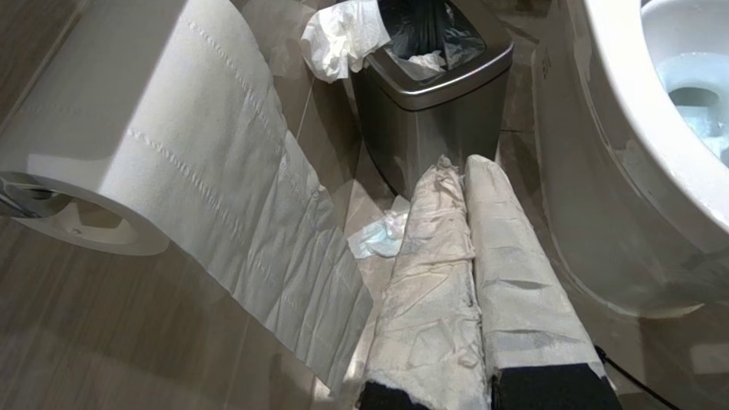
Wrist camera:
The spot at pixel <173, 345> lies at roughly 39.6 cm from the camera.
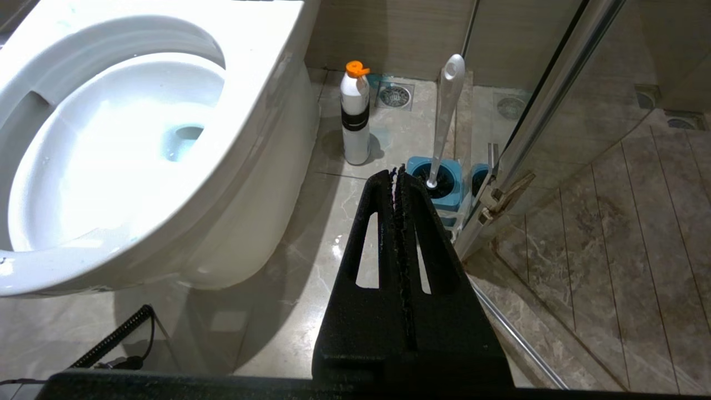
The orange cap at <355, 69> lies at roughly 66.6 cm from the camera.
